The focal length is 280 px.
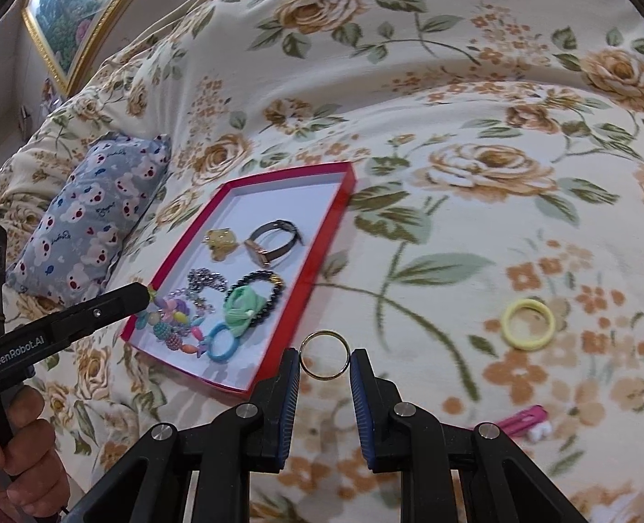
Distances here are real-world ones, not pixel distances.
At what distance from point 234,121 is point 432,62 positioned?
1.383ft

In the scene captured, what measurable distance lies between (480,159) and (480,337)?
0.211 metres

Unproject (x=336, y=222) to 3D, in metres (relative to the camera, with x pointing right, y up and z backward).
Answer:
(0.015, 0.041, -0.295)

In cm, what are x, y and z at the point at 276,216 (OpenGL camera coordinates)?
(-5.8, 5.8, -35.6)

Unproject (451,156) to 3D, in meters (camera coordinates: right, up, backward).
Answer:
(0.151, 0.126, -0.292)

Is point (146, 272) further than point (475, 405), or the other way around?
point (146, 272)

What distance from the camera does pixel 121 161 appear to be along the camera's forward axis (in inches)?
23.84

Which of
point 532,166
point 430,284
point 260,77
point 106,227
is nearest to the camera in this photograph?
point 430,284

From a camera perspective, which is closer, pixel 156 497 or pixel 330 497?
pixel 156 497

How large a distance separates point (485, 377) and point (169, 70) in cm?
86.0

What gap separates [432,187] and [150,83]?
0.815 meters

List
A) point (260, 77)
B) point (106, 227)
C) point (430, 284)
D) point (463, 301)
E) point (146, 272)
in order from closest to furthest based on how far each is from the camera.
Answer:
point (463, 301)
point (430, 284)
point (146, 272)
point (260, 77)
point (106, 227)

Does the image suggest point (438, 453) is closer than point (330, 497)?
Yes

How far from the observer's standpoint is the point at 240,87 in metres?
0.510

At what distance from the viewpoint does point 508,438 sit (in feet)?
0.183

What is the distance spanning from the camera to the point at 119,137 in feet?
2.205

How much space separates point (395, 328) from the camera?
190 millimetres

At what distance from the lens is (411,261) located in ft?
0.744

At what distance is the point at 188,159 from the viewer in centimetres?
63.6

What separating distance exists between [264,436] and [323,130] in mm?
515

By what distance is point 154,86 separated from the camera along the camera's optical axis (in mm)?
586

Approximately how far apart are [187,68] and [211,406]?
28.31 inches

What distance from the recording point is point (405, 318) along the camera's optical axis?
0.633 ft
